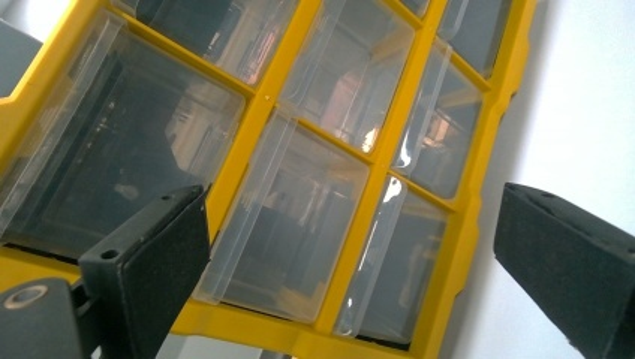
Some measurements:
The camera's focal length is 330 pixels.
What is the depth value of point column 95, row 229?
6.3 in
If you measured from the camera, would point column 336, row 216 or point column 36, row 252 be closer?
point column 36, row 252
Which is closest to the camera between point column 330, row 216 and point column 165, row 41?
point column 165, row 41
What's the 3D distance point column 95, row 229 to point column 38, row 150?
1.7 in
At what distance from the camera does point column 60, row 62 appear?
5.6 in
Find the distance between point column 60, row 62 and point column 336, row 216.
6.6 in
